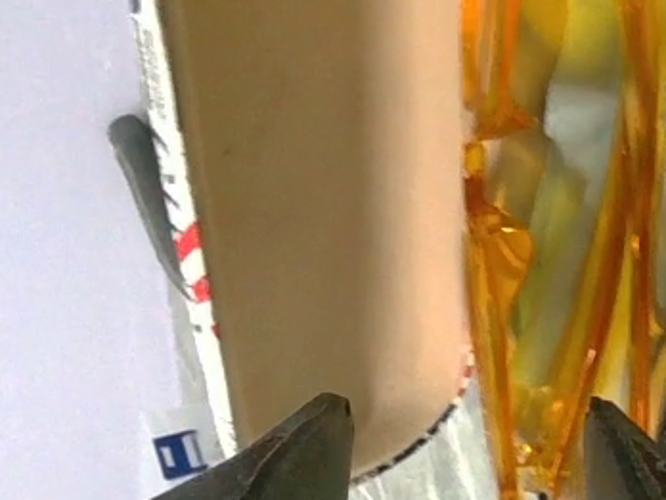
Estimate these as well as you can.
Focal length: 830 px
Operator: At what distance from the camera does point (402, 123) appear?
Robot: 15.2 cm.
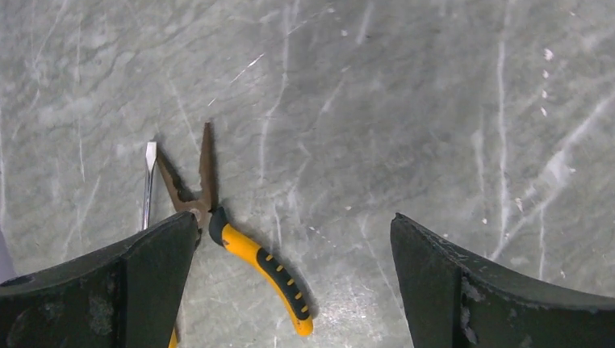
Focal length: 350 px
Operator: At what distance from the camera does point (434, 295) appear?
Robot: 9.7 cm.
